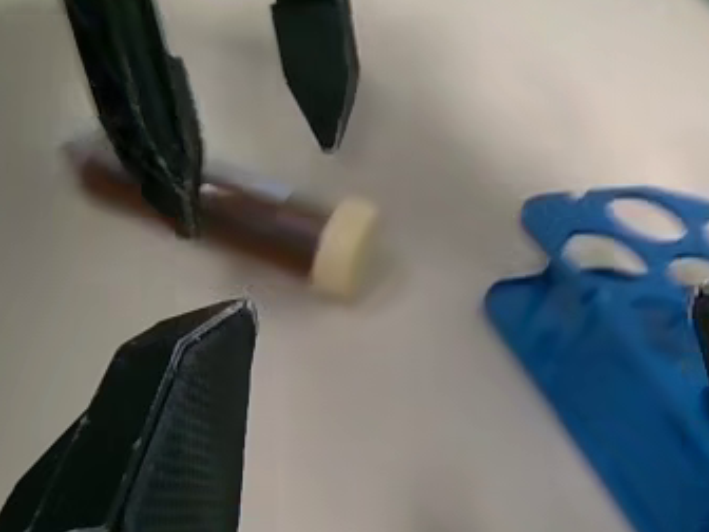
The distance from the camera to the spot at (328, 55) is 27 cm.
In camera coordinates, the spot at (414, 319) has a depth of 28 cm.
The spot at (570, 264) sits 24 cm from the camera.
